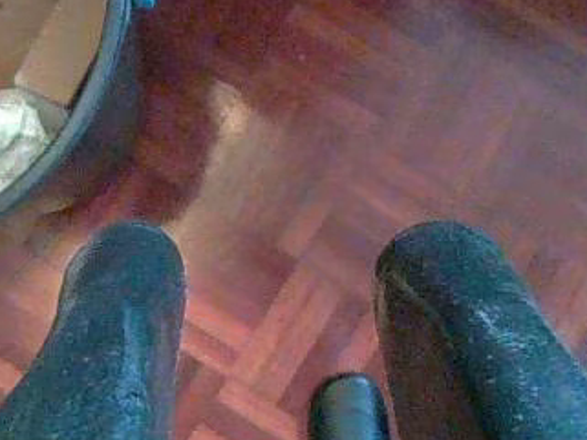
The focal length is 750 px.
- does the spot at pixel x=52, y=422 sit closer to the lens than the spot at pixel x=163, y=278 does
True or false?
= True.
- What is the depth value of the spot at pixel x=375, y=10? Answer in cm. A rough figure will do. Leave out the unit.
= 66
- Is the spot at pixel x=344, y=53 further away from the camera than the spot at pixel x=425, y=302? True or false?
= True.
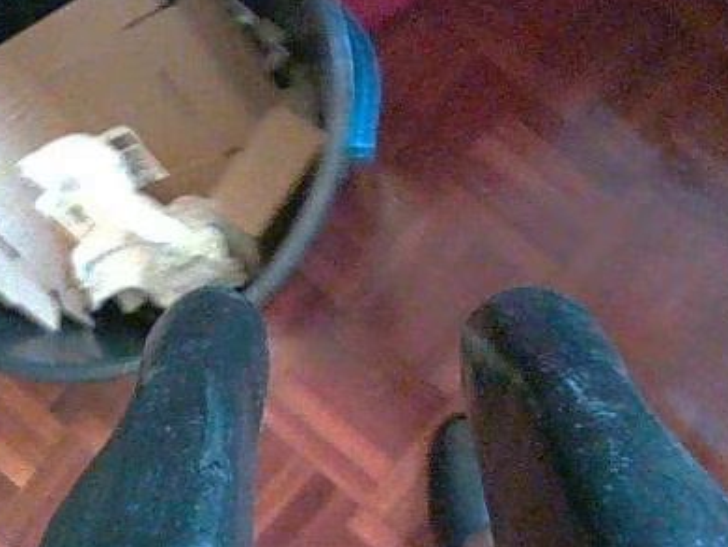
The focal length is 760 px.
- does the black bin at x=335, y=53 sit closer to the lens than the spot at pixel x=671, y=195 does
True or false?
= True.
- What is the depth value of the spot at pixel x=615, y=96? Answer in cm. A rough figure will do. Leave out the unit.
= 64
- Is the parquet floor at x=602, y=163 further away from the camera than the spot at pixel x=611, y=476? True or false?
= True.
